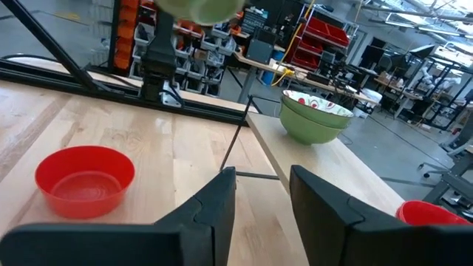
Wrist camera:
Find a green-sided patterned bowl and give the pixel. Answer: <317, 117>
Advance the TCP 51 cm along its approach direction: would it remain short of the red bowl at pixel <85, 181>? Answer: Nope.
